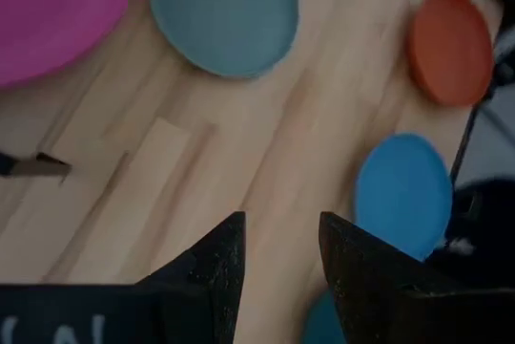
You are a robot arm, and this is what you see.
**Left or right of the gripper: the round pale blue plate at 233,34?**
left

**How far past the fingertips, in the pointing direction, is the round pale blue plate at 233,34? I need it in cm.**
approximately 31.1 centimetres

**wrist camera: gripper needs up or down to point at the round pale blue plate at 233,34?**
up

